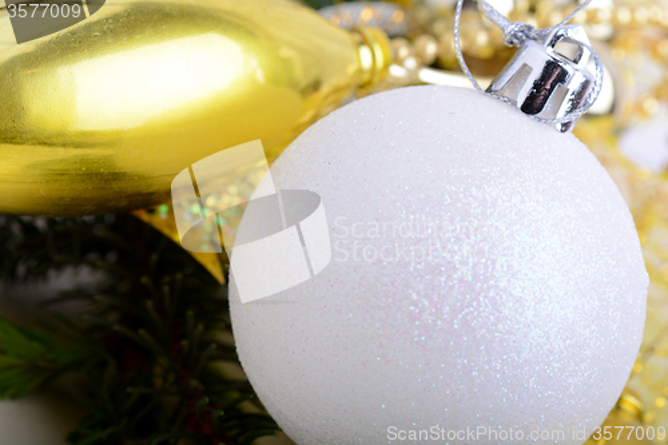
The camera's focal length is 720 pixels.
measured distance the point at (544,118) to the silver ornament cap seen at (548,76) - 0.6 centimetres
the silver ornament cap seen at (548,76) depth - 10.5 centimetres
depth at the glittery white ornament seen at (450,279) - 9.5 centimetres
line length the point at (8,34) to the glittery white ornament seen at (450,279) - 7.6 centimetres
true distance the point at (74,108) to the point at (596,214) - 7.9 centimetres
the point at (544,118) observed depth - 10.7 centimetres
